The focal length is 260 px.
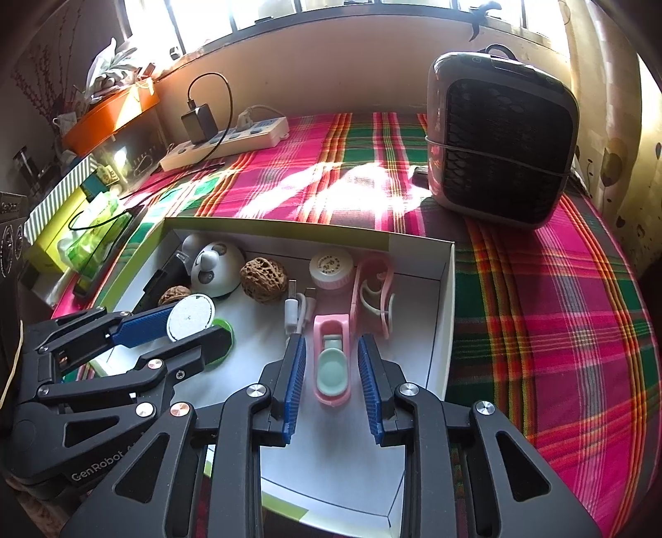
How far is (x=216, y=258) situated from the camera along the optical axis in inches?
6.60

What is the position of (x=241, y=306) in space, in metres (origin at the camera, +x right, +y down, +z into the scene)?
(-0.060, 0.020, 0.166)

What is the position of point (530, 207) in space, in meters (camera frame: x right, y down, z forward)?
(0.150, -0.052, 0.141)

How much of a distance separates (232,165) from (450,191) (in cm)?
28.5

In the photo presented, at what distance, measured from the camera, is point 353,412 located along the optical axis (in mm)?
116

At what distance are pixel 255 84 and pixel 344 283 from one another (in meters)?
0.481

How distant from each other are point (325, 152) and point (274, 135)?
9.6 centimetres

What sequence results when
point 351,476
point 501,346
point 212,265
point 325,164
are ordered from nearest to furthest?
point 351,476, point 501,346, point 212,265, point 325,164

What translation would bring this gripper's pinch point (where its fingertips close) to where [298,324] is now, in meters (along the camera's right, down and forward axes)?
(-0.018, -0.010, 0.013)

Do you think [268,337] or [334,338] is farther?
[268,337]

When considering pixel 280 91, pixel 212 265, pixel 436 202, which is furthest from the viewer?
pixel 280 91

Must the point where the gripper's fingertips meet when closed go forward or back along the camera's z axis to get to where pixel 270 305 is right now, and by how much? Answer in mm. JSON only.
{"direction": "forward", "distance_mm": 33}

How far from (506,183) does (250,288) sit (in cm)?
18.7

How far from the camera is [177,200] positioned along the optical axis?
0.950ft

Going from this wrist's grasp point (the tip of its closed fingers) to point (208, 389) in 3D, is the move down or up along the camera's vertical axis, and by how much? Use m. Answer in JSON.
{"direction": "down", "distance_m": 0.032}

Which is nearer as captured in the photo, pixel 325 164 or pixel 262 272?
pixel 262 272

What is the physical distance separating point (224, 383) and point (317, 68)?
49.7 centimetres

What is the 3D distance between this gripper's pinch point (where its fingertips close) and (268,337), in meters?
0.043

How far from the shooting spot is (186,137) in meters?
0.480

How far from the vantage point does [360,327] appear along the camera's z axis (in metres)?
0.140

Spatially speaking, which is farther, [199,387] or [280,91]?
[280,91]

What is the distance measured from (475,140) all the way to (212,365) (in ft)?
0.736

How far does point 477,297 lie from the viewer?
0.143 meters

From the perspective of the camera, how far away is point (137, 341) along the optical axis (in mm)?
118

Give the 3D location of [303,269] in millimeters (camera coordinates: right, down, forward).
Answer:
(-17, -6, 175)

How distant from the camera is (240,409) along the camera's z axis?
6.7cm

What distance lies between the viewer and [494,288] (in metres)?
0.144
